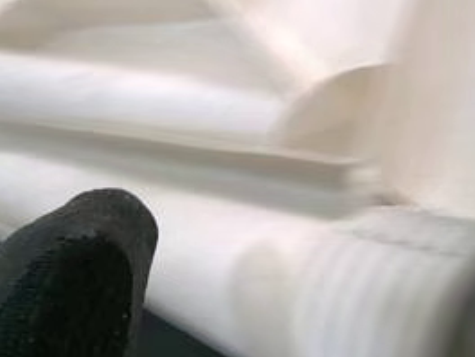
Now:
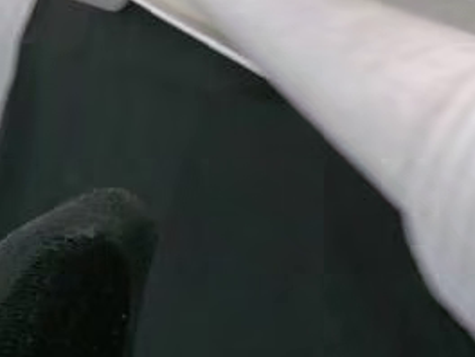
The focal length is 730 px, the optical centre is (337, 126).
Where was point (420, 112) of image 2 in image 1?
[191, 215]
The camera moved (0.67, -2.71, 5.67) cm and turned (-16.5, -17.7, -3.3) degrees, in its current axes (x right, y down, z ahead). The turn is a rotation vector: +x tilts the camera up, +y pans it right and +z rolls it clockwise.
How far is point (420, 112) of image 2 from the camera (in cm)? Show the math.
Match in image 1: (191, 215)
Lens distortion: small
With the camera's turn undone = (191, 215) rotated by (16.5, 17.7, 3.3) degrees = (421, 0)
Parallax in y = 0 - 112 = -112 px
Pixels from centre = 0 - 126 = -126 px
Depth = (focal length · move down - pixels from centre · move ahead) / parallax = (730 · (-2.71) - (-126) · 5.67) / (-112) = (-1978.3 - (-714.42)) / (-112) = -1263.88 / (-112) = 11.3 cm
